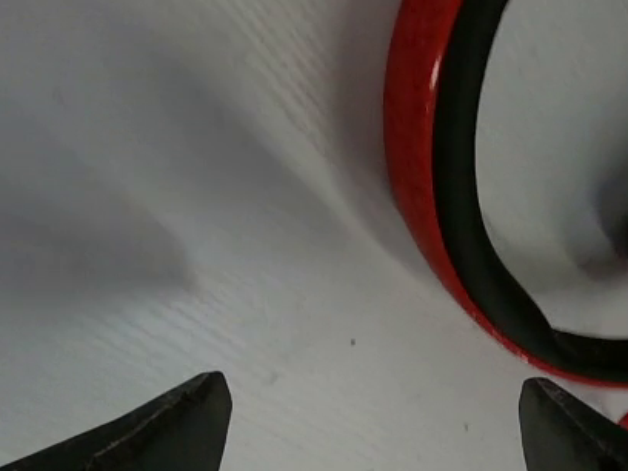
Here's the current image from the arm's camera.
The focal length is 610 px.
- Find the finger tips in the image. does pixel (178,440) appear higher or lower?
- Lower
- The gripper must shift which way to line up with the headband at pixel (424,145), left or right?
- Right
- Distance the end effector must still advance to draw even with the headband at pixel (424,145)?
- About 4.4 centimeters
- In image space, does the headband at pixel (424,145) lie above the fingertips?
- Yes
